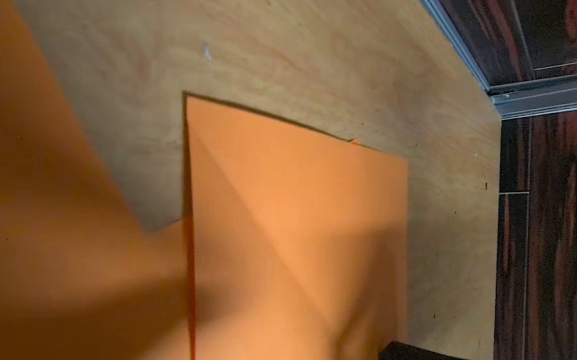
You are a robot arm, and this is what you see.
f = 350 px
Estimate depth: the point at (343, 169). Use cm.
roughly 17.8 cm

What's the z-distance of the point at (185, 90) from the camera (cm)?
roughly 10.2 cm

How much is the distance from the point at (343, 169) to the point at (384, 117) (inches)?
roughly 2.4 in

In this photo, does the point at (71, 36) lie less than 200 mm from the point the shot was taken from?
yes

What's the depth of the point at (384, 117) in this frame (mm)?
roughly 223 mm

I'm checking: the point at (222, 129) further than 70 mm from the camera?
yes

